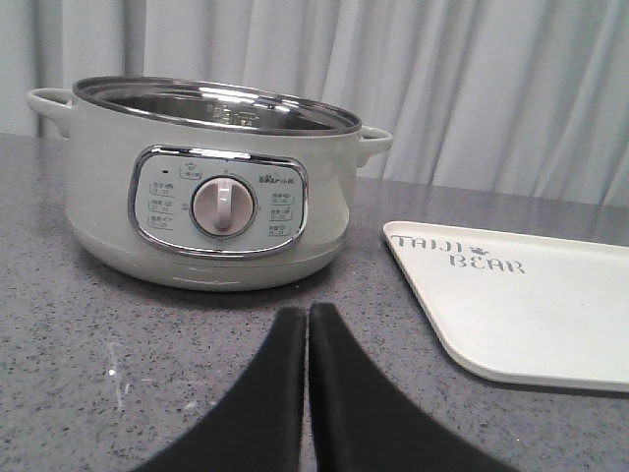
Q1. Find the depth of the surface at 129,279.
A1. 37.6 cm

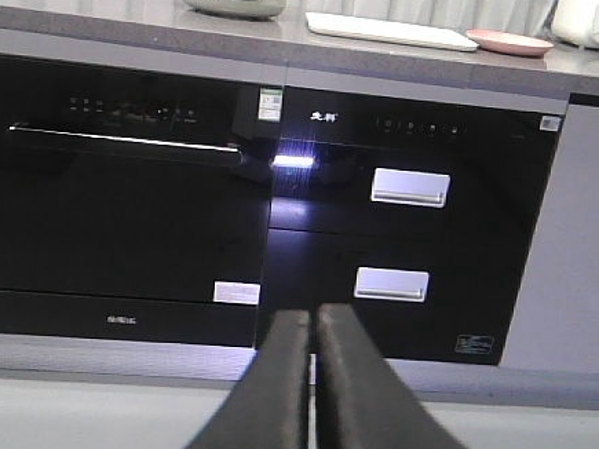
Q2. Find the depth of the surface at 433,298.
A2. 155.7 cm

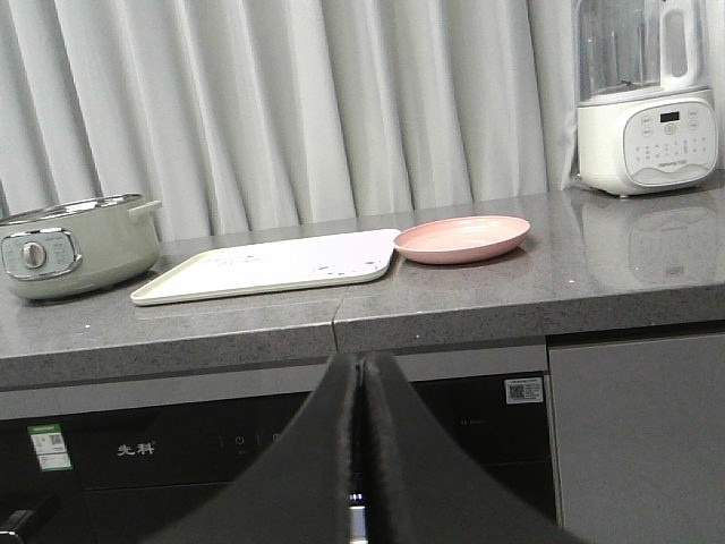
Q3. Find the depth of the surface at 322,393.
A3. 9.7 cm

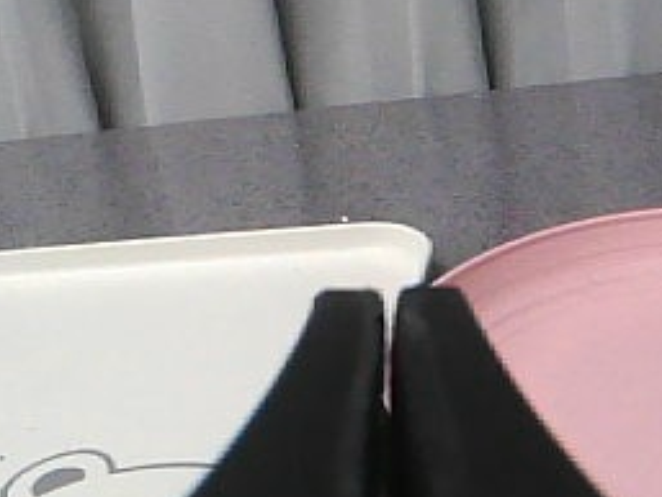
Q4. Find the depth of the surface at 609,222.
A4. 48.2 cm

